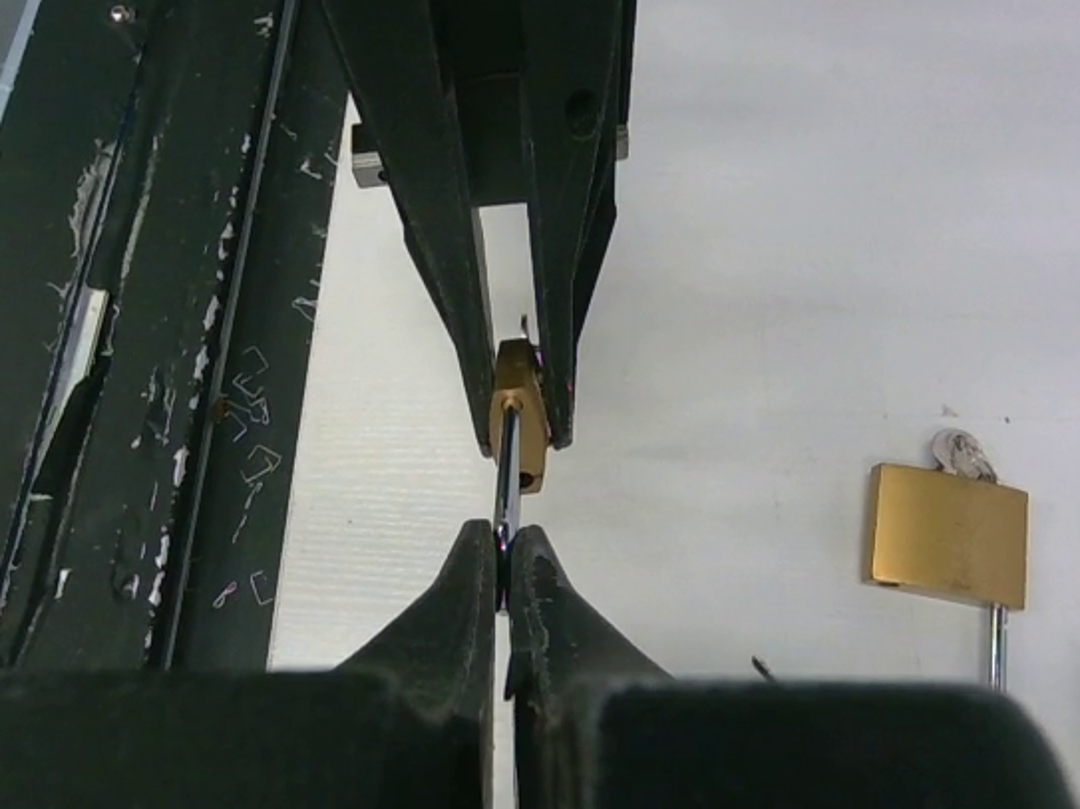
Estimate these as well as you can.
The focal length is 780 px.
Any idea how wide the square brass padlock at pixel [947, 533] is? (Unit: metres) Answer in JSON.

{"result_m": 0.058}

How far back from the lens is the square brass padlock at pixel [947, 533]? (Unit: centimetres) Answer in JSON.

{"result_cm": 28.2}

